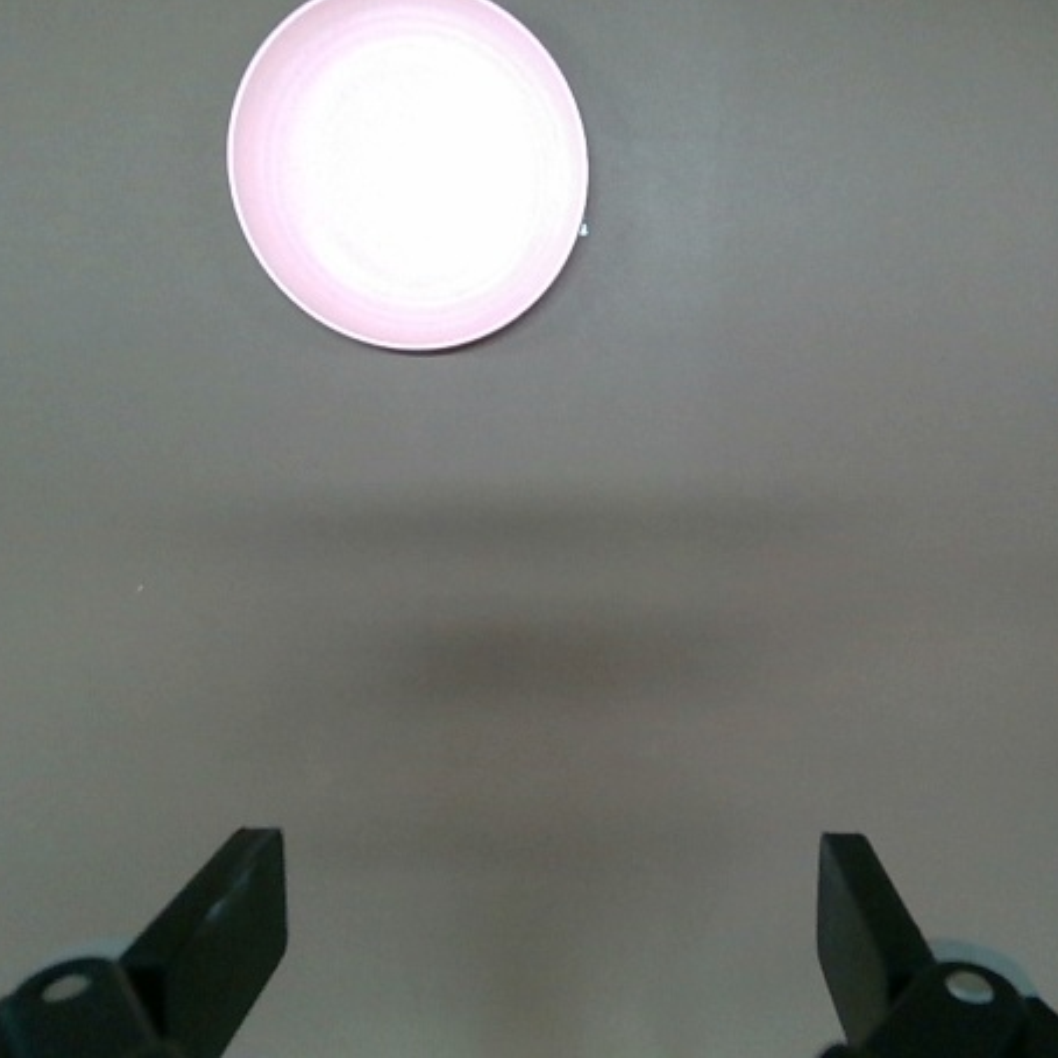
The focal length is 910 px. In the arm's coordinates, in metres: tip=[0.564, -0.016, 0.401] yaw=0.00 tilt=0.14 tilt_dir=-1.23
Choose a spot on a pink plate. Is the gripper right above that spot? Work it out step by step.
Pink plate: at (409, 159)
Spot straight below the gripper: (563, 463)
Offset right in the image ≈ -0.082 m
Offset up in the image ≈ 0.179 m
Image right, in the arm's axes = (cos(yaw), sin(yaw)) = (cos(0.00), sin(0.00)) = (1.000, 0.000)
Image up, in the arm's axes = (-sin(yaw), cos(yaw)) = (0.000, 1.000)
Move = offset right * image right + offset up * image up = -0.082 * (1.000, 0.000) + 0.179 * (0.000, 1.000) = (-0.082, 0.179) m
Target = tip + move = (0.564, -0.016) + (-0.082, 0.179) = (0.482, 0.163) m
Length of the move = sqrt((-0.082)^2 + 0.179^2) = 0.197 m
Lined up (within 0.02 m)? 0.197 >= 0.02, so no
